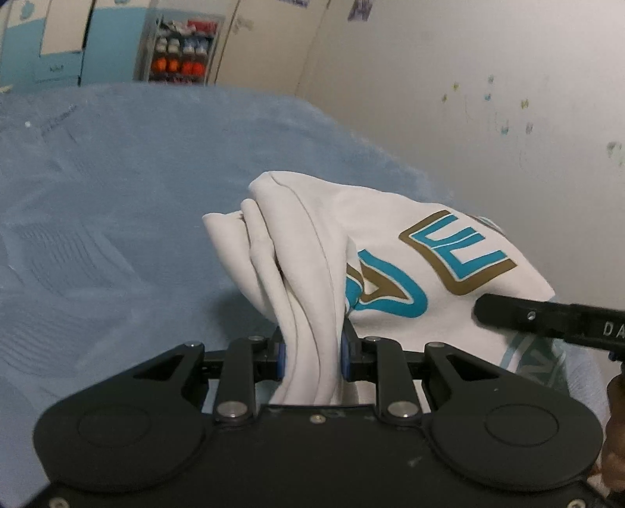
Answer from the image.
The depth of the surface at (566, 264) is 92.6 centimetres.
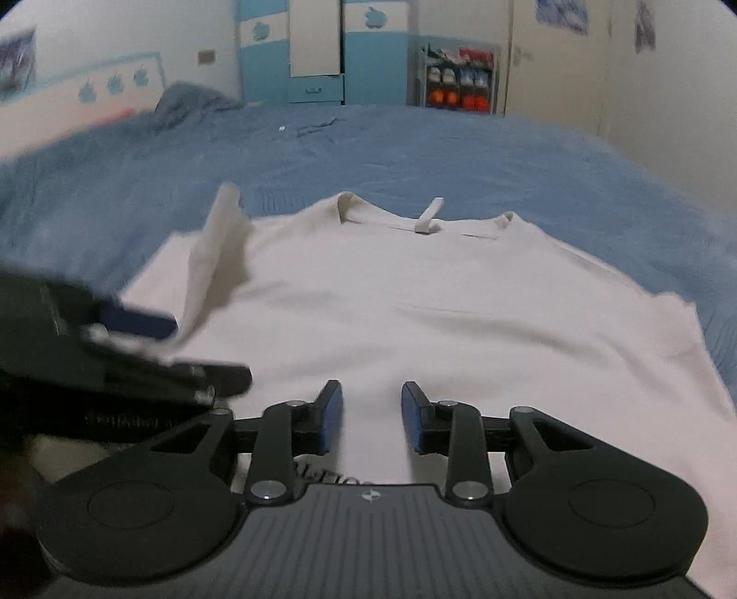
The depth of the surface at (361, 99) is 182.3 centimetres.
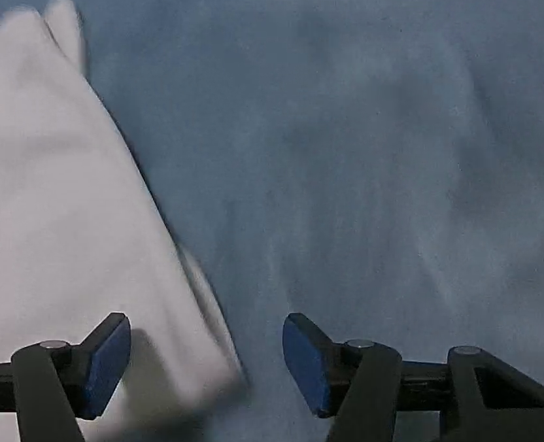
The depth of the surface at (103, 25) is 29.6 centimetres.
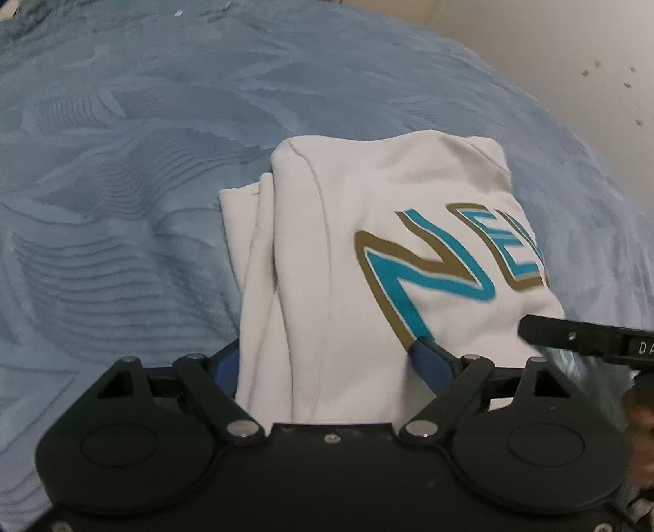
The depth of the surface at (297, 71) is 30.7 centimetres.
